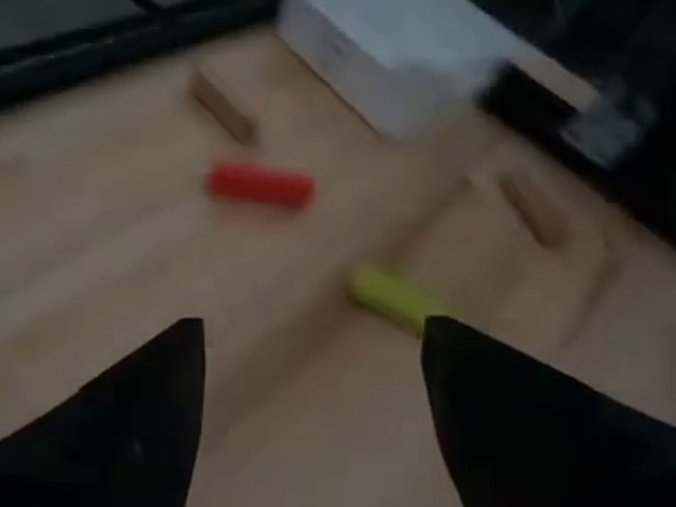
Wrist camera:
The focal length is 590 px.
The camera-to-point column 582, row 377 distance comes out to 432 mm.
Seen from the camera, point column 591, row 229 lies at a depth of 543 mm.
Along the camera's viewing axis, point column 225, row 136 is 453 mm out.
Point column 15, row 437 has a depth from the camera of 60 mm.
